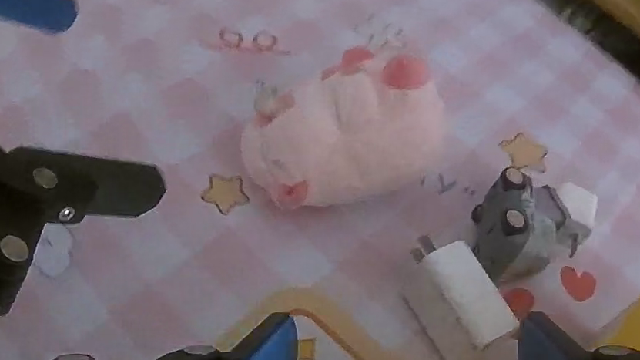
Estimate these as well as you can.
Teleop here, how wide is the pink plush pig so I can set the jaws in inches? Digits only. 2.7
Work out how far the small grey toy is from the camera's viewpoint. Use inches. Digits only. 11.8
The length of the pink plush pig is what in inches? Digits only. 4.1
